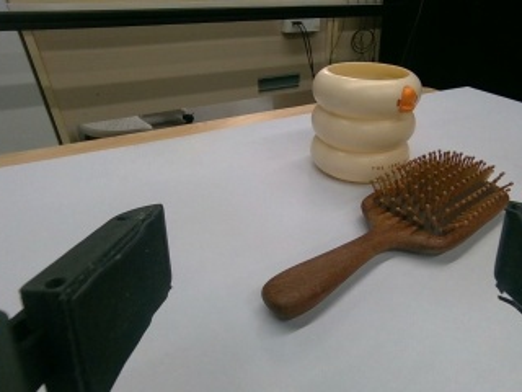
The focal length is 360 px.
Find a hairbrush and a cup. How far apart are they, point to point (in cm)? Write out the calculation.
Hairbrush: at (393, 224), depth: about 26.2 cm
Cup: at (366, 118), depth: about 31.3 cm
Offset across the image: about 9.0 cm
Depth offset = 31.3 - 26.2 = 5.1 cm
Total distance = sqrt(offset across the image^2 + depth offset^2) = sqrt(9.0^2 + 5.1^2) = 10.3 cm
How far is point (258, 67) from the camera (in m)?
1.536
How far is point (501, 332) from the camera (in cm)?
20.4
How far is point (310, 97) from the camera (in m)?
1.733
